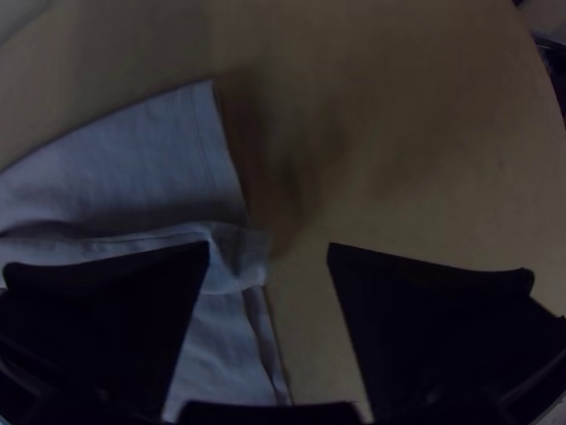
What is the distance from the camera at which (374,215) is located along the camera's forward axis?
143 mm

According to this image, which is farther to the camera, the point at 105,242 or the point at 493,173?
the point at 493,173

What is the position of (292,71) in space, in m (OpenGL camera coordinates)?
(0.006, 0.080, -0.139)

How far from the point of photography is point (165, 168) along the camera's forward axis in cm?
13.6

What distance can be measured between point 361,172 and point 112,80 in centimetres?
16.6

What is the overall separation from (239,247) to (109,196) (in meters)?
0.085

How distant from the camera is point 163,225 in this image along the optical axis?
5.32 inches

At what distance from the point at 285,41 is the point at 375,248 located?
0.131 metres

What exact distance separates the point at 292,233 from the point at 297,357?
0.251 feet

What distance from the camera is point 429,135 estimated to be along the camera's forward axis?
14.3cm

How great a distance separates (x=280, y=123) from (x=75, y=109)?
14.1 cm

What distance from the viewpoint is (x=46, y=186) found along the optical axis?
124 mm

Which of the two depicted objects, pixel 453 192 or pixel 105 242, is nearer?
pixel 105 242

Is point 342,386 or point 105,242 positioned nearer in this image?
point 105,242

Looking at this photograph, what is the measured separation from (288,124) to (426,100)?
9.1 cm

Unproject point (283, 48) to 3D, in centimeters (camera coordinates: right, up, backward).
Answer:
(0.1, 9.6, -13.8)

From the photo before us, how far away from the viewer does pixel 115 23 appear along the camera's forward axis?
0.132m

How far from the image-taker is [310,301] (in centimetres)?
14.4

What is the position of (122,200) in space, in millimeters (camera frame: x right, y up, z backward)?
(-91, 5, -134)

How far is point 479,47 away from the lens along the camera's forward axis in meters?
0.142

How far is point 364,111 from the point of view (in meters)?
0.141
